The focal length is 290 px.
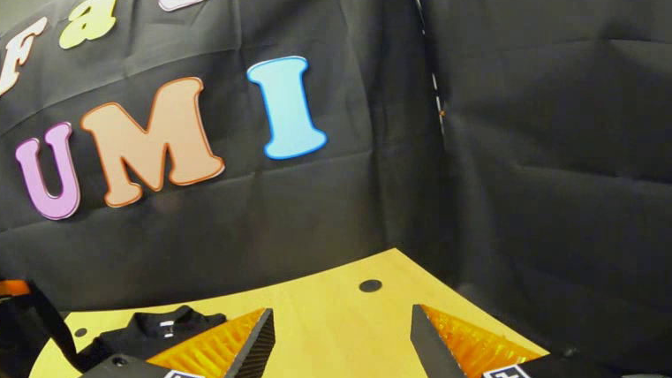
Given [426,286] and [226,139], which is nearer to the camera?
[426,286]

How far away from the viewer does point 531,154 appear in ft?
2.172

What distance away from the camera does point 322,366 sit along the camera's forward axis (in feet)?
1.241

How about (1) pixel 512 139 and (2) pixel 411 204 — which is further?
(2) pixel 411 204

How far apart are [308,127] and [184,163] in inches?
13.45

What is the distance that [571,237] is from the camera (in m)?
0.594

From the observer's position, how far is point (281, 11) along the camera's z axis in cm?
68.4

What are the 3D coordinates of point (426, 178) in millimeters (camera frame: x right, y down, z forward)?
(283, -39, 874)

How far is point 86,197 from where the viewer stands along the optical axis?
1.982 feet

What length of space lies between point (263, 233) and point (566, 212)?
0.829 metres

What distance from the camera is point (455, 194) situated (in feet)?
3.082

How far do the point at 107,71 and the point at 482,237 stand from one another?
1330 mm

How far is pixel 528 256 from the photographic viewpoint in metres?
0.739

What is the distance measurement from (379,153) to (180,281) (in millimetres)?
702

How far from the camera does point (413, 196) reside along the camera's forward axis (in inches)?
34.09

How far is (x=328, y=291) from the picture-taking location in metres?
0.645

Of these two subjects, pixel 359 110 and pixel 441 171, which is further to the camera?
pixel 441 171

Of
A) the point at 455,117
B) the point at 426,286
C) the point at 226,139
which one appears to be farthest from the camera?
the point at 455,117

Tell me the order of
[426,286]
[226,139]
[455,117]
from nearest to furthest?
1. [426,286]
2. [226,139]
3. [455,117]

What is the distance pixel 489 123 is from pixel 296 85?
0.558 metres

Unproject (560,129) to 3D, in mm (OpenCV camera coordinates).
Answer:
(561, -181, 559)

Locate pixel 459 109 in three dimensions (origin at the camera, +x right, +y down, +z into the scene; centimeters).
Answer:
(38.5, -28.5, 82.4)

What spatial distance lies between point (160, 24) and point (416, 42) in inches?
30.92
